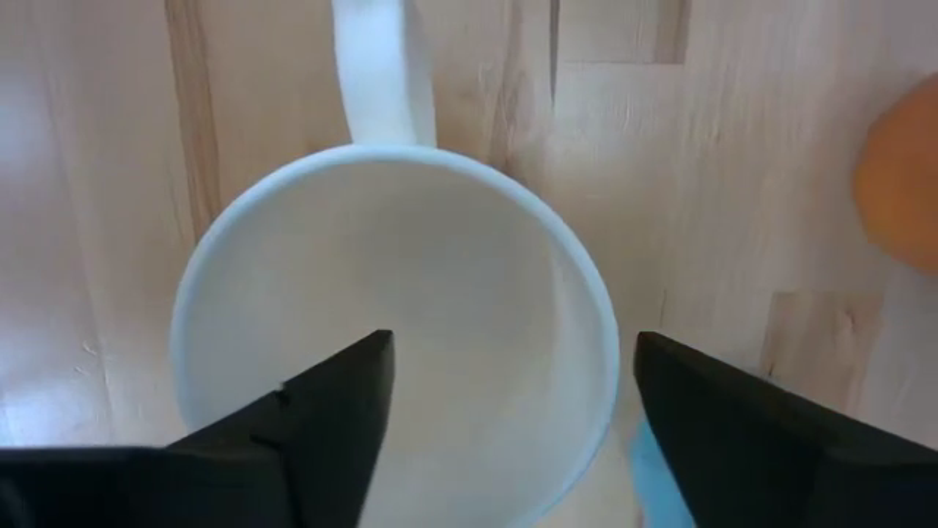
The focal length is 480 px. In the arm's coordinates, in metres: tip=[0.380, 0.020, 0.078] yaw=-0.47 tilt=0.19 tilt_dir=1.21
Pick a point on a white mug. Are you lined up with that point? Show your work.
White mug: at (463, 285)
Spot straight below the gripper: (505, 294)
Error right in the image: about -0.015 m
Error up in the image: about 0.003 m
Image right, in the arm's axes = (cos(yaw), sin(yaw)) = (cos(-0.47), sin(-0.47)) = (0.892, -0.453)
Image up, in the arm's axes = (-sin(yaw), cos(yaw)) = (0.453, 0.892)
Move = error right * image right + error up * image up = -0.015 * (0.892, -0.453) + 0.003 * (0.453, 0.892) = (-0.012, 0.009) m
Target = tip + move = (0.380, 0.020) + (-0.012, 0.009) = (0.368, 0.029) m
Distance to move = sqrt((-0.012)^2 + 0.009^2) = 0.015 m
Lined up (within 0.02 m)? 0.015 < 0.02, so yes
